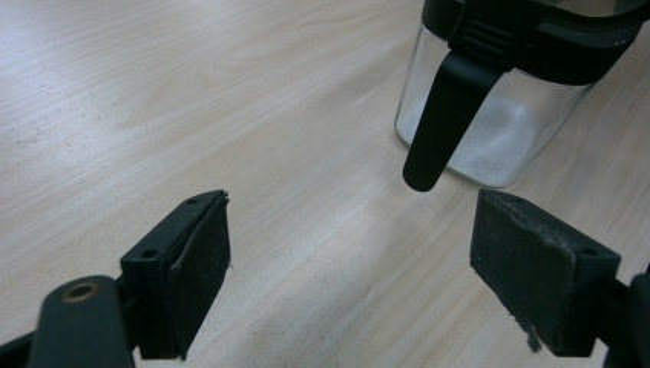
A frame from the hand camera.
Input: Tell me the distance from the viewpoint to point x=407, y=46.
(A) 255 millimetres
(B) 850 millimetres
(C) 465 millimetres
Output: A
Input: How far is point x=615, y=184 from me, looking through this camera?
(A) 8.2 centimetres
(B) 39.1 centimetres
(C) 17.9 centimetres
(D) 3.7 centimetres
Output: C
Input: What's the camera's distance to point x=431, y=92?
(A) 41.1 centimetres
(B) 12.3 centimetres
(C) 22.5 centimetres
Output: B
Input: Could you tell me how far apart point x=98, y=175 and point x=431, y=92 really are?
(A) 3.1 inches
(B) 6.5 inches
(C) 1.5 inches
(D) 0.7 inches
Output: B
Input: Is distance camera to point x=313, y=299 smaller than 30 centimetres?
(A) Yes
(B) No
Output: A
